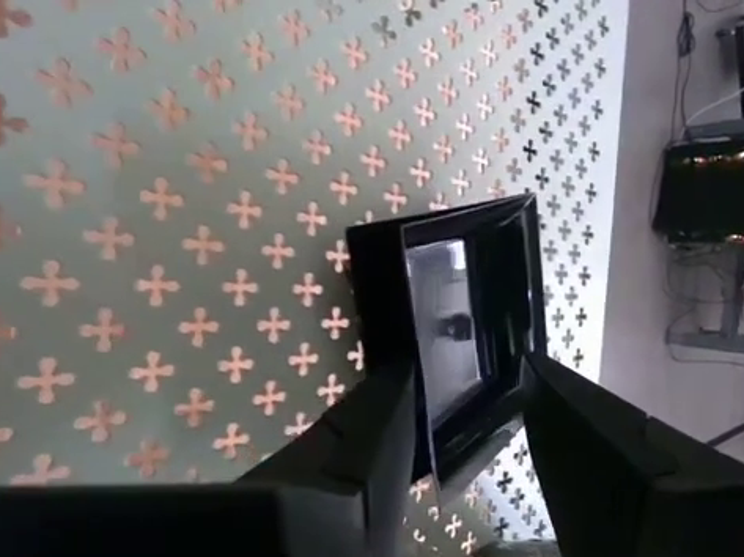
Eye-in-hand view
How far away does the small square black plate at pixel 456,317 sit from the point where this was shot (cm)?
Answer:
14.6 centimetres
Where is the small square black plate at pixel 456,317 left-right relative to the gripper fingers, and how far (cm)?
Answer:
left by 0.2 centimetres
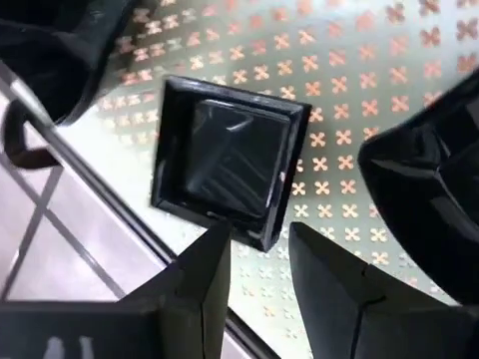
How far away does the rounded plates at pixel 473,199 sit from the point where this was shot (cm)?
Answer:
10.7 centimetres
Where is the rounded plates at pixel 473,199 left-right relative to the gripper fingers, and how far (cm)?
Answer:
right by 6.9 centimetres
